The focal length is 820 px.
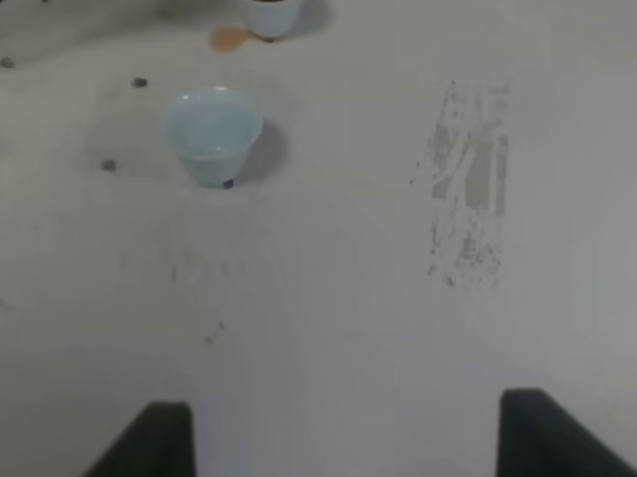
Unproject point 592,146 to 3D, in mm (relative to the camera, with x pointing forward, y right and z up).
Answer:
(422, 139, 47)

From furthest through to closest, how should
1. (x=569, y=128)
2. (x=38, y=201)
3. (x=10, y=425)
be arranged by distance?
(x=569, y=128) → (x=38, y=201) → (x=10, y=425)

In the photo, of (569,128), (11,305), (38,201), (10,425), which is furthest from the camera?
(569,128)

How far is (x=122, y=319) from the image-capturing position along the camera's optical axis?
0.343 metres

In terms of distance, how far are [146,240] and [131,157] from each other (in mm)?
56

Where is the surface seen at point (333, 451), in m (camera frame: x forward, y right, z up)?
(0.309, 0.006, -0.080)

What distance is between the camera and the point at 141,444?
0.330 ft

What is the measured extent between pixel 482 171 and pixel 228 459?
192mm

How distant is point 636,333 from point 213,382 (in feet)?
0.578

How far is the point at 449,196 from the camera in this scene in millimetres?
396

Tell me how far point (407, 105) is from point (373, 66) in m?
0.037

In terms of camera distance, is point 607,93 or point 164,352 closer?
point 164,352

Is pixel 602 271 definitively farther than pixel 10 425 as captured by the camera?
Yes

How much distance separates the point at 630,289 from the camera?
0.363 metres

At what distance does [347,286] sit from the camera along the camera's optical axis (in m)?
0.358

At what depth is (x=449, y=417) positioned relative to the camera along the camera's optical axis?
31.9cm

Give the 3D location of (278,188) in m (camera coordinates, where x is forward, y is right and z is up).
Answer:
(0.395, -0.019, 0.024)

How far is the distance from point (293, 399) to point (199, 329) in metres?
0.051

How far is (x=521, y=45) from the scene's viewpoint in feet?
1.561

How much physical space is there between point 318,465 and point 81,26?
0.300 meters

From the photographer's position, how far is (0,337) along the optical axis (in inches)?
13.24

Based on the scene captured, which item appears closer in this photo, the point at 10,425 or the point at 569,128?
the point at 10,425

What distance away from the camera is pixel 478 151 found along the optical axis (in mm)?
416
